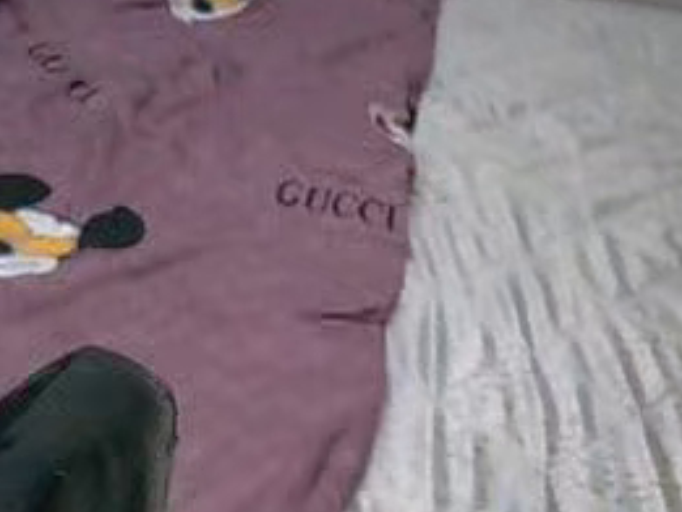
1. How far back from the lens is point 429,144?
102.3 centimeters
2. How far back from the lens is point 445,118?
107.5 centimeters
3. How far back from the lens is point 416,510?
62.4 centimeters
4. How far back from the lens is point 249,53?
108.8 centimeters
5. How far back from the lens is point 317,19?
116.8 centimeters
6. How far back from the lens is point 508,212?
92.7 centimeters
